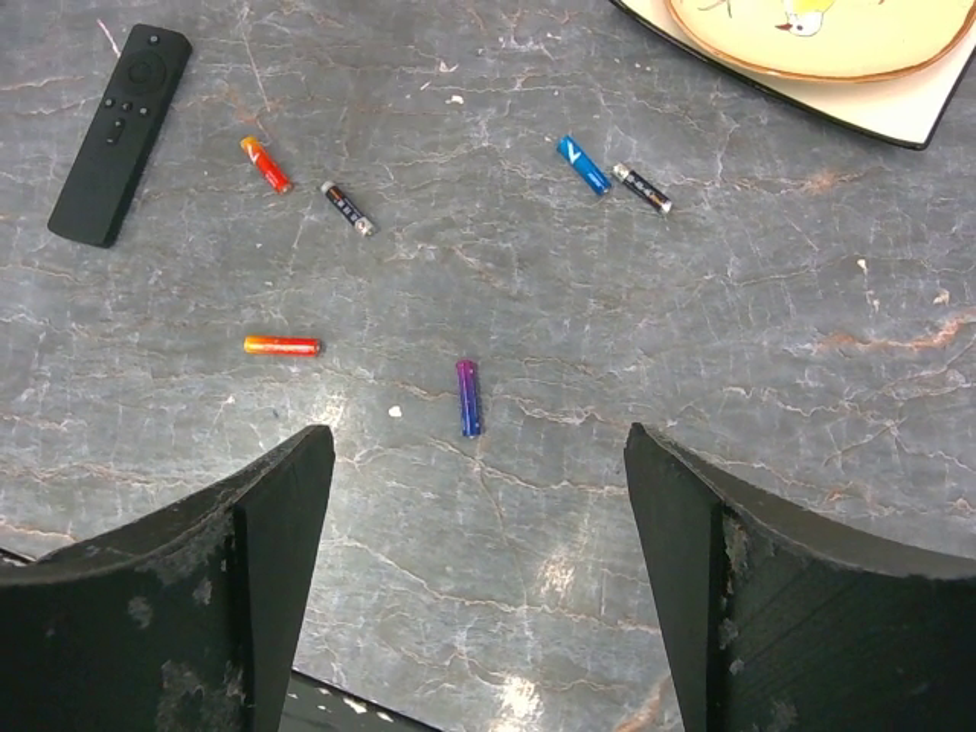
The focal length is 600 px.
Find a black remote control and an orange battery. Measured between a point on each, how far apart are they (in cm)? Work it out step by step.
Black remote control: pixel (102, 179), depth ≈ 36.9 cm
Orange battery: pixel (255, 151), depth ≈ 36.8 cm
Difference in the image plane ≈ 9.8 cm
Depth difference = 36.9 - 36.8 = 0.1 cm
Total distance = √(difference in the image plane² + depth difference²) = √(9.8² + 0.1²) = 9.8 cm
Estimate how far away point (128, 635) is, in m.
0.064
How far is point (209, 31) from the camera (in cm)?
39.7
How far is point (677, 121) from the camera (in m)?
0.370
